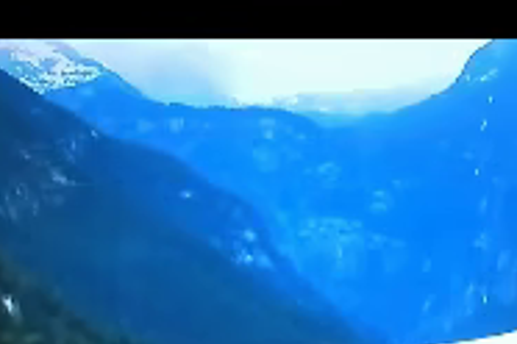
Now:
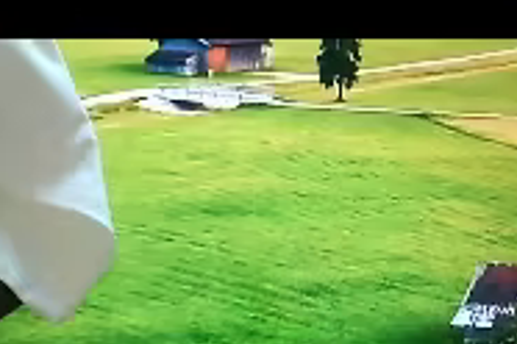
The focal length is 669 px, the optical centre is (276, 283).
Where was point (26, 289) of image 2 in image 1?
out of view
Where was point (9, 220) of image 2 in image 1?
out of view
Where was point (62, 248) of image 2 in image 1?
out of view
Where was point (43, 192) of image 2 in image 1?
out of view
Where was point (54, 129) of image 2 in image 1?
out of view
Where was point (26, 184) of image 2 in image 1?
out of view
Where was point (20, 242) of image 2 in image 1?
out of view
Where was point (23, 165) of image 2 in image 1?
out of view
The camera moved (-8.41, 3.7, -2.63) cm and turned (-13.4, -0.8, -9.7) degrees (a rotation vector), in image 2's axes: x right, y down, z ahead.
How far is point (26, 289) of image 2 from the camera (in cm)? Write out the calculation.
Match in image 1: out of view, so can't triangulate
Depth ~ 37.0 cm
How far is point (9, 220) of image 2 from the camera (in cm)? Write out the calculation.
Match in image 1: out of view, so can't triangulate
Depth ~ 36.5 cm
